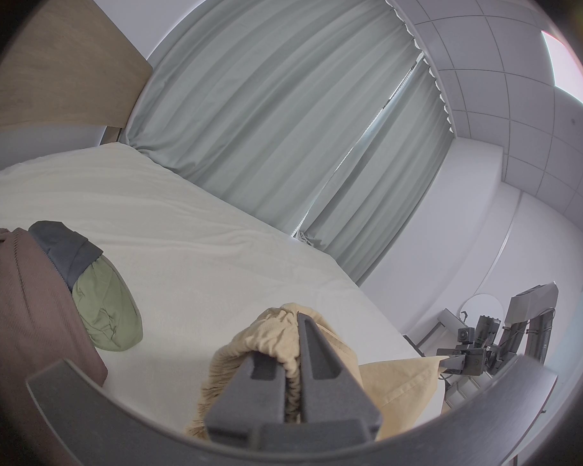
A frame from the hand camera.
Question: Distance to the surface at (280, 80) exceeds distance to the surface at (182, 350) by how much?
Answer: 618 mm

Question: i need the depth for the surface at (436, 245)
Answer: 1583 mm

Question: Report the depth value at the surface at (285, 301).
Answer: 513 mm

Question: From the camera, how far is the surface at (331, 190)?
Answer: 1335 mm

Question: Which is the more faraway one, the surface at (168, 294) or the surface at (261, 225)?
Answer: the surface at (261, 225)

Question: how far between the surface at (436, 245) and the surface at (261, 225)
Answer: 1992 mm

